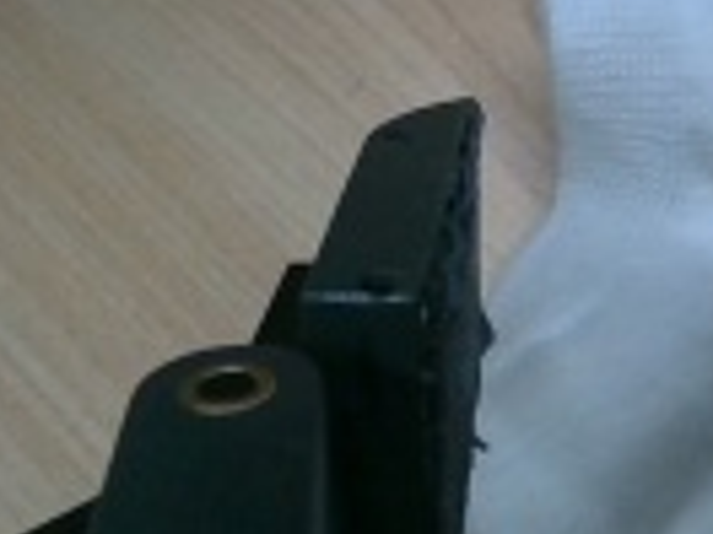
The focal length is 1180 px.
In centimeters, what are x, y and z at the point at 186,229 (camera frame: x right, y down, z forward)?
(-2.0, -0.5, 15.1)

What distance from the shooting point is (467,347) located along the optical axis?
8.5cm

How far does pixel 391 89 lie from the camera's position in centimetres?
15.4

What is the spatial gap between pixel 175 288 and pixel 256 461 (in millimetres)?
85

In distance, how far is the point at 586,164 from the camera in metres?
0.13

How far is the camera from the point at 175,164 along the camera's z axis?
0.15 m

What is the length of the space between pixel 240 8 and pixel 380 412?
0.334 ft

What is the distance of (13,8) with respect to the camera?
17.0 cm

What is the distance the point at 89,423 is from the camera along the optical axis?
14.3cm

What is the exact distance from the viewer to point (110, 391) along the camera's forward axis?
0.14 metres

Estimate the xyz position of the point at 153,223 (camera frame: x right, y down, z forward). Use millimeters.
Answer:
(-24, -6, 152)

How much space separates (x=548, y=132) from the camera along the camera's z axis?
14.7 centimetres

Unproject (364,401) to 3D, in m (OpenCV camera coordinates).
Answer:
(0.001, 0.008, 0.074)

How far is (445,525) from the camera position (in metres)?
0.08

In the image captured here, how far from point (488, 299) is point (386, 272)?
0.186 feet

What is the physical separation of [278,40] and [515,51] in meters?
0.03

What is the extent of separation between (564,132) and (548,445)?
0.116ft
